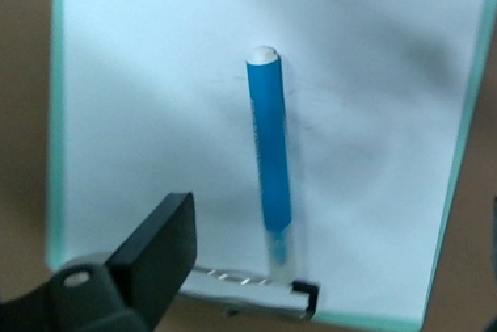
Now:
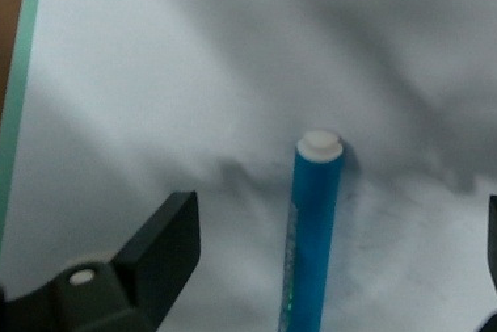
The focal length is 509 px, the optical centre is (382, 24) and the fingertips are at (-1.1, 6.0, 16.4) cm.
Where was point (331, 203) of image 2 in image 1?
[280, 98]
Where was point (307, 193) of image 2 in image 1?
[260, 90]
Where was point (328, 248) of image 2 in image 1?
[283, 134]
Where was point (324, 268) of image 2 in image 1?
[283, 150]
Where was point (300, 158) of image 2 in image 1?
[251, 65]
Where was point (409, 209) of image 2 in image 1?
[333, 94]
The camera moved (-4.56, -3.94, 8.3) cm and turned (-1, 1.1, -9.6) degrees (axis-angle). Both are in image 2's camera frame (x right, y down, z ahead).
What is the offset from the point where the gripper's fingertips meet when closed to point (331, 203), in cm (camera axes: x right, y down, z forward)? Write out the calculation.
Same point in image 1: (280, 98)
Lens distortion: small
With the camera's turn undone = (280, 98) rotated by (1, -1.1, 9.6) degrees = (260, 70)
Disparity in y = 70 - 203 = -133 px
Pixels from centre = 70 - 24 = 46 px
Depth = (focal length × move down - pixels from centre × move ahead) / disparity = (509 × (-3.94) - 46 × 8.3) / (-133) = (-2005.46 - 381.8) / (-133) = -2387.26 / (-133) = 17.9 cm
Right of the camera = (x - centre x) × depth / focal length = (331 - 382) × 17.9 / 509 = -1.8 cm
Down from the camera = (y - centre y) × depth / focal length = (203 - 24) × 17.9 / 509 = 6.3 cm
From the fingertips = (right, down, depth) - fingertips = (-1.8, 6.3, 17.9) - (-1.1, 6.0, 16.4) = (-0.7, 0.3, 1.5) cm
Would the fingertips close on that exact spot? no
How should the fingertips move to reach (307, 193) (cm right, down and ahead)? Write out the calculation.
Same point in image 1: (260, 90)
Lens distortion: small
With the camera's turn undone = (260, 90) rotated by (1, -1.1, 9.6) degrees = (241, 59)
Disparity in y = 59 - 193 = -134 px
Pixels from centre = 59 - 24 = 35 px
Depth = (focal length × move down - pixels from centre × move ahead) / disparity = (509 × (-3.94) - 35 × 8.3) / (-134) = (-2005.46 - 290.5) / (-134) = -2295.96 / (-134) = 17.1 cm
Right of the camera = (x - centre x) × depth / focal length = (307 - 382) × 17.1 / 509 = -2.5 cm
Down from the camera = (y - centre y) × depth / focal length = (193 - 24) × 17.1 / 509 = 5.7 cm
From the fingertips = (right, down, depth) - fingertips = (-2.5, 5.7, 17.1) - (-1.1, 6.0, 16.4) = (-1.4, -0.3, 0.7) cm
Would the fingertips close on that exact spot? maybe
